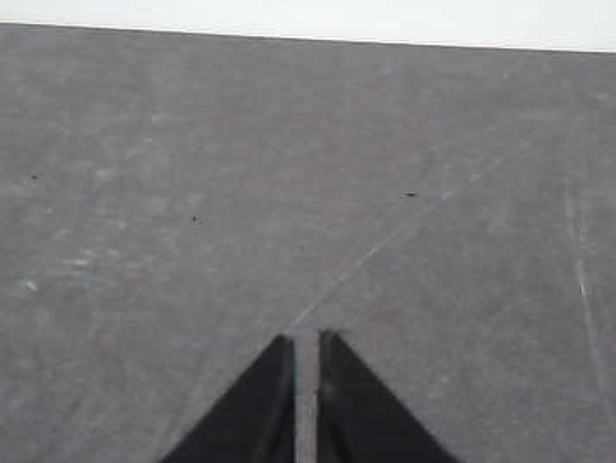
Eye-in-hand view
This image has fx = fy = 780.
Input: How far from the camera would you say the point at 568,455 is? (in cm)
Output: 30.4 centimetres.
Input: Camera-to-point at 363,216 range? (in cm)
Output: 44.6 centimetres.
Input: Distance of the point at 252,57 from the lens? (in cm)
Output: 65.9 centimetres.
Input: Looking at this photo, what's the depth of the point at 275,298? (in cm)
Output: 37.6 centimetres.
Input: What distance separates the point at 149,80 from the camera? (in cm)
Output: 60.3 centimetres.
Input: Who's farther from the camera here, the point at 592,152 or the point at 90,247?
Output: The point at 592,152.
